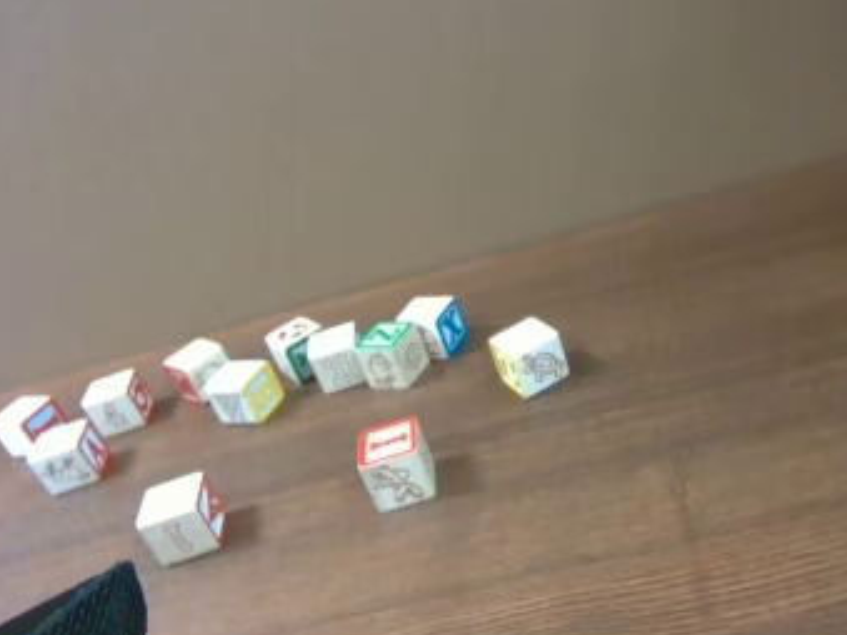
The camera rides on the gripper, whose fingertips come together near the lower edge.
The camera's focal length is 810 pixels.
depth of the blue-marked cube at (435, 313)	50.5 centimeters.
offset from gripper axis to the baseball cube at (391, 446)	Left by 7.5 centimeters, down by 14.7 centimeters.
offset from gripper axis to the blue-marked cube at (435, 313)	Left by 6.9 centimeters, down by 13.5 centimeters.
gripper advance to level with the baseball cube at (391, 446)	25.9 centimeters.
